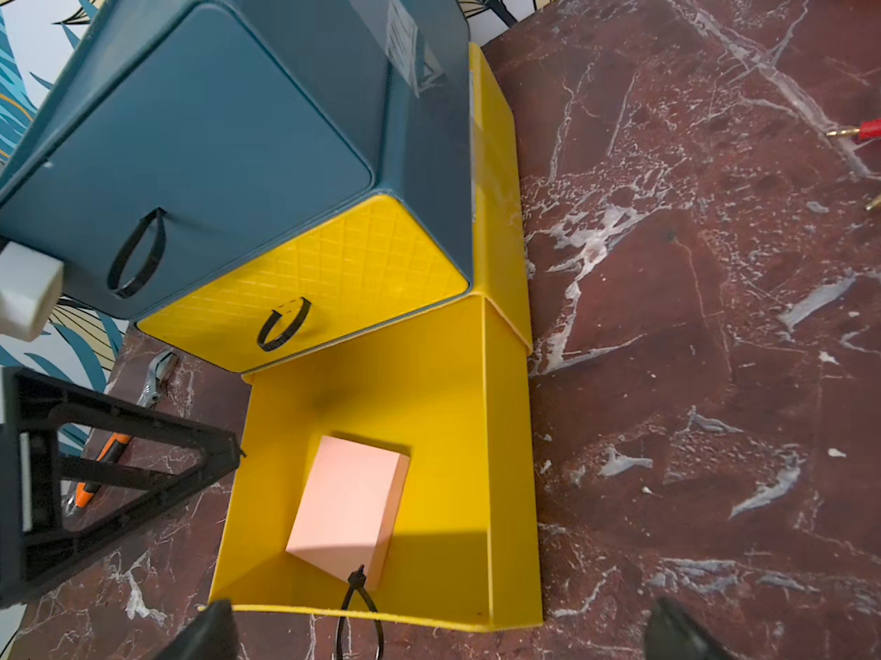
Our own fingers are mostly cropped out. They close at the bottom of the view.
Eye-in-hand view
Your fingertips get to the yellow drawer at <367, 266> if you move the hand 1.3 in left, 1.0 in up and 5.6 in forward.
